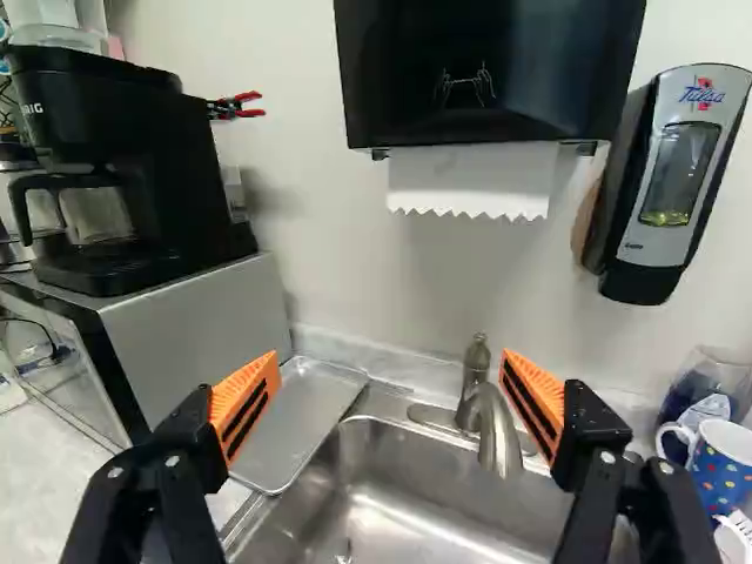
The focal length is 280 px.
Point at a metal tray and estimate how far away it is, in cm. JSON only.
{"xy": [320, 390], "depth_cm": 66.9}
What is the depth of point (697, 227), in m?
0.335
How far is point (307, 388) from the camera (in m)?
0.679
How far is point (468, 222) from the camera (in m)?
0.528
